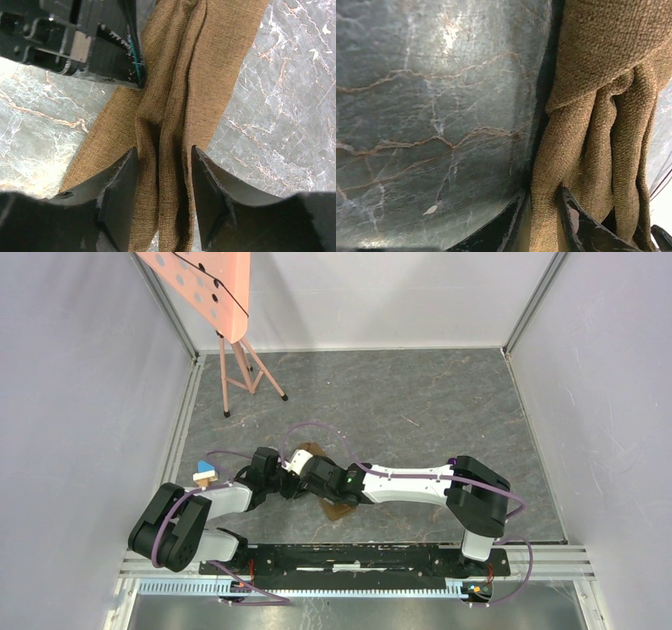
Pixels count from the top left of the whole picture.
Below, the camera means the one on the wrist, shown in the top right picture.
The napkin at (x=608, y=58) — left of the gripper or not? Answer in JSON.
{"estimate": false}
